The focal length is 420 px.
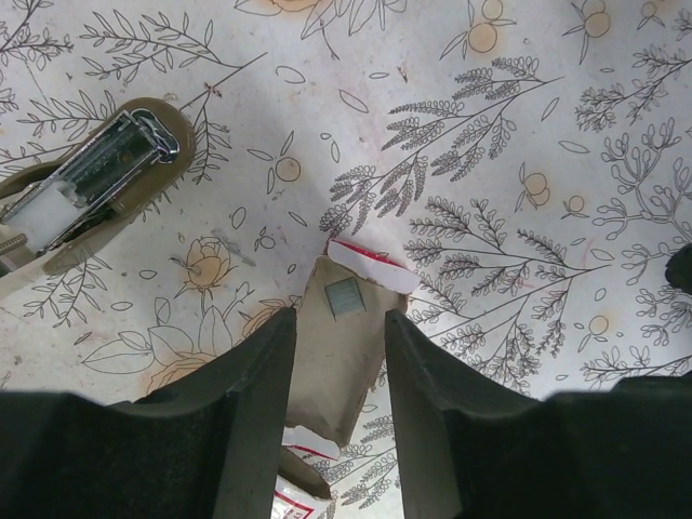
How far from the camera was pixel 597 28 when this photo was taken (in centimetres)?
16.4

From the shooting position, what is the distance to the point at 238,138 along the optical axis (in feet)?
0.501

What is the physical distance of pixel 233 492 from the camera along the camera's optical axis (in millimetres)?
70

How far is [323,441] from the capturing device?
164mm

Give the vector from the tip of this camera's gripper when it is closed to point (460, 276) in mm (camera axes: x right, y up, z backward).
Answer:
(49, 14, -22)

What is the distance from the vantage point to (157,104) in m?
0.138

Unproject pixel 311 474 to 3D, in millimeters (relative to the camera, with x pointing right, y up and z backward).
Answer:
(-15, -85, -170)

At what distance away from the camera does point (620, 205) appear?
6.93 inches

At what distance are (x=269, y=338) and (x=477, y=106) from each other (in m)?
0.119

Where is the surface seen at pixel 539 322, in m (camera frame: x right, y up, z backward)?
(0.082, -0.025, -0.179)

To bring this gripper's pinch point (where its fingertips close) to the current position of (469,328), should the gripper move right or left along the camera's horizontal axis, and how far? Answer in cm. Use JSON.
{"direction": "right", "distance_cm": 5.4}

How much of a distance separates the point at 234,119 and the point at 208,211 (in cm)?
3.5

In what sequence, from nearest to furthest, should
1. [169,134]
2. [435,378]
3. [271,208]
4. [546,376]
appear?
[435,378] → [169,134] → [271,208] → [546,376]

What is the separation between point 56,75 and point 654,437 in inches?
7.20

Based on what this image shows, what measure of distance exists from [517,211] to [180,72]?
0.453ft

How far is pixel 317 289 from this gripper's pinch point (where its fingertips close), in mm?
17

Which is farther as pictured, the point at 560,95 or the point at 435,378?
the point at 560,95

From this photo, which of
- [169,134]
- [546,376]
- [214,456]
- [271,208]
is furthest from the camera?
[546,376]

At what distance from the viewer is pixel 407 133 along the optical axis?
0.160 metres

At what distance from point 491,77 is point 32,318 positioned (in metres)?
0.194

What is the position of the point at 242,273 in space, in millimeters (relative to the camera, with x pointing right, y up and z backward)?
(-40, -3, -160)

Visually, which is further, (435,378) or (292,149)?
(292,149)

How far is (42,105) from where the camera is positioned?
0.143 m

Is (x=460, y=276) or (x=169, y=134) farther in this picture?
(x=460, y=276)

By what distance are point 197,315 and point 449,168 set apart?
113 millimetres

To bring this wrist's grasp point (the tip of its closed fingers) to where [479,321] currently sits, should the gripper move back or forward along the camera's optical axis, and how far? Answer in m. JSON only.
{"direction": "forward", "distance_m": 0.026}

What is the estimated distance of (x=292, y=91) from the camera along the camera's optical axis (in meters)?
0.153
